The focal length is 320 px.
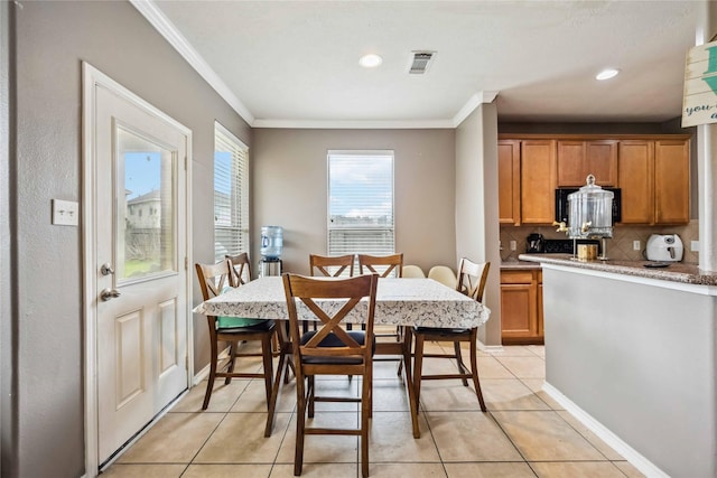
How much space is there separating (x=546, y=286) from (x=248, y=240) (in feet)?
10.7

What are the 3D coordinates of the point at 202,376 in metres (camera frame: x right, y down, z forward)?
(-1.34, 1.18, 2.75)

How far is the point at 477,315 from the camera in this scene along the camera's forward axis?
72.1 inches

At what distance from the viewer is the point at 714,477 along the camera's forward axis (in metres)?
1.34

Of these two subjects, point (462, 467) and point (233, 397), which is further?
point (233, 397)

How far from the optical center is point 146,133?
80.0 inches

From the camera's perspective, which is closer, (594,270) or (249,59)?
(594,270)

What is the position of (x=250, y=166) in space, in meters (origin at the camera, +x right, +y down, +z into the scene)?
(-1.39, -0.93, 4.12)

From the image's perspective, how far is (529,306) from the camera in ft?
11.8

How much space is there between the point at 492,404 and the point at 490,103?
2.88 metres

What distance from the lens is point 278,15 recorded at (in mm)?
2137

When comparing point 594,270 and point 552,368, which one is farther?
point 552,368

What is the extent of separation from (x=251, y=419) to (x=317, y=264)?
1.29m

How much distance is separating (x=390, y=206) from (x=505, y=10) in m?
2.50

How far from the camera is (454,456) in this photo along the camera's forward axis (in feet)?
5.86

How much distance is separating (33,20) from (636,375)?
10.7 ft

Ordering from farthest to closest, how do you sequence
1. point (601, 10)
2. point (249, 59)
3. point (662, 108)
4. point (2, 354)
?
point (662, 108)
point (249, 59)
point (601, 10)
point (2, 354)

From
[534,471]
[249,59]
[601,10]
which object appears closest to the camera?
[534,471]

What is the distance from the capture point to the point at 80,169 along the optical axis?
1.56 meters

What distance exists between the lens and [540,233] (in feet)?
13.5

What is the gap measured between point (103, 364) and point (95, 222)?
741 millimetres

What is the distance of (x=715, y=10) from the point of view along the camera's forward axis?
154 centimetres

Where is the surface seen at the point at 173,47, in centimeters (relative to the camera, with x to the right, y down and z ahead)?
(-136, -140, 235)
